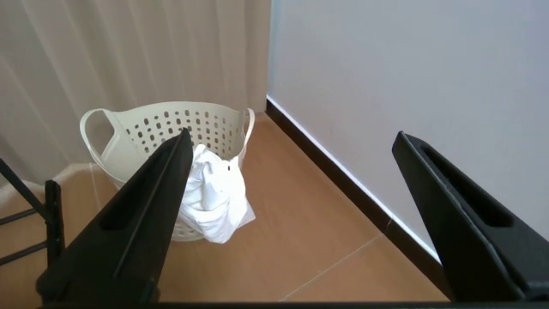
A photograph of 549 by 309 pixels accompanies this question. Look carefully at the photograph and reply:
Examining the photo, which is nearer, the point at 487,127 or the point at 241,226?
the point at 487,127

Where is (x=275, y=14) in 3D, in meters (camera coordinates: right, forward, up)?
(0.018, 1.103, 0.566)

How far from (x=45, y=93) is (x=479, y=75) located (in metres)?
1.211

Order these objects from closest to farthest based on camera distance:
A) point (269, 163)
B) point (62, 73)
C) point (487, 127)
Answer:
point (487, 127) < point (62, 73) < point (269, 163)

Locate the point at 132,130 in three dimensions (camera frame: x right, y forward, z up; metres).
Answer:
(-0.443, 0.883, 0.082)

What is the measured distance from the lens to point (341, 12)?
0.833 metres

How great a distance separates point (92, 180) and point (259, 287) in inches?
30.40

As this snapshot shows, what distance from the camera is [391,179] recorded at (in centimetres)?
87.7

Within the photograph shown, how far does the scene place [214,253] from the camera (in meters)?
0.889

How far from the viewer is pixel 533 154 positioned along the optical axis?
0.546m

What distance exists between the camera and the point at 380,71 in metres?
0.784

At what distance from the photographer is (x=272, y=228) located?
3.153ft

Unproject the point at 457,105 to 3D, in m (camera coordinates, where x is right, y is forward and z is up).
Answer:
(0.432, 0.634, 0.117)

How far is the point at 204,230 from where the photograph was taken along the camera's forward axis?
689mm

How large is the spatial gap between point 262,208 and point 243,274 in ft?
0.822

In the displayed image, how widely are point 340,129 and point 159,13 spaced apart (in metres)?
0.727

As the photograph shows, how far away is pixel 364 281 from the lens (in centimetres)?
84.6

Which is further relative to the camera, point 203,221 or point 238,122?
point 238,122

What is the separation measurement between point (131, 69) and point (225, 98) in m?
0.410

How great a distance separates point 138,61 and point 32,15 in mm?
289

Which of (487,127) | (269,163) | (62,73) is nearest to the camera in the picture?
(487,127)

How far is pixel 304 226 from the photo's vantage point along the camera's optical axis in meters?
0.976

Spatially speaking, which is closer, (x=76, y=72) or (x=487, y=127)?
(x=487, y=127)
